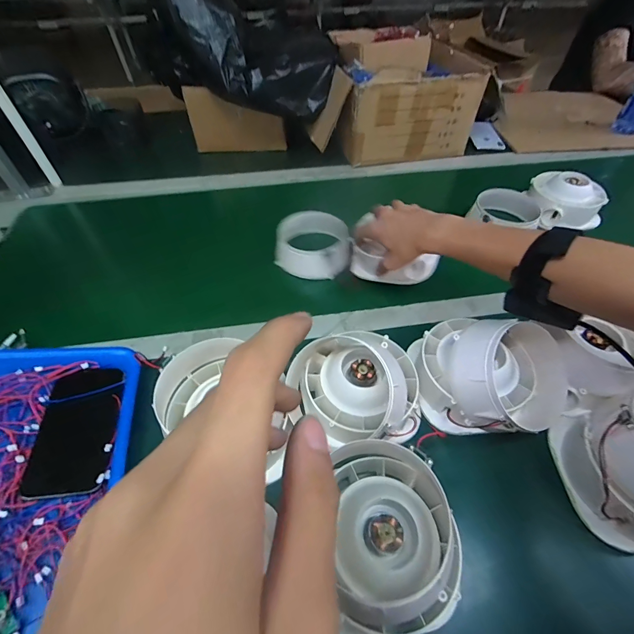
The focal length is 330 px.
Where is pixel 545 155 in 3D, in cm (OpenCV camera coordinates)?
(56.4, -39.8, 82.2)

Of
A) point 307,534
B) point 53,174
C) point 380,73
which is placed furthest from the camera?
point 53,174

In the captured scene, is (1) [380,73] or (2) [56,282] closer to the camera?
(1) [380,73]

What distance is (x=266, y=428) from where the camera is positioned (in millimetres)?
97

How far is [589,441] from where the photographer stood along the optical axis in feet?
1.105

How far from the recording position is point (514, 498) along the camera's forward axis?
0.369m

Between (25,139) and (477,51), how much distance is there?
2.637m

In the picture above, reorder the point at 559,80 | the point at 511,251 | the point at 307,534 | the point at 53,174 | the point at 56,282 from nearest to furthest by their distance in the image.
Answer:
the point at 307,534 → the point at 511,251 → the point at 53,174 → the point at 56,282 → the point at 559,80

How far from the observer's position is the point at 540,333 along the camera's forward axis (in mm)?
379

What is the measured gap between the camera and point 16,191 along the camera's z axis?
68.0 centimetres

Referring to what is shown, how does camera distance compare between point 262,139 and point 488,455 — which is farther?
point 262,139

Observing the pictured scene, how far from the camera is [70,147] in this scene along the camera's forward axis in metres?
0.831

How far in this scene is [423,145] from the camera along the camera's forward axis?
774mm

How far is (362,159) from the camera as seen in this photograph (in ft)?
2.476

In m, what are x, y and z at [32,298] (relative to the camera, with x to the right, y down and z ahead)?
(-0.659, -0.042, 0.772)

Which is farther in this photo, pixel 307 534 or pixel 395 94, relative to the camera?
pixel 395 94

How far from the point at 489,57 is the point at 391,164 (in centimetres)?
202.9

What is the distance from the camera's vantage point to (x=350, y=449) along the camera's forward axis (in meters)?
0.303

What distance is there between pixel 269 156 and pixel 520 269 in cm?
70.0

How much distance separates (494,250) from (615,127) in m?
0.941

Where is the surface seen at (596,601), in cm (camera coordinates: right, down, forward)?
(26.4, 26.8, 31.4)

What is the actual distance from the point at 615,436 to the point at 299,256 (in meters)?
0.442

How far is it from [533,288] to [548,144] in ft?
3.167
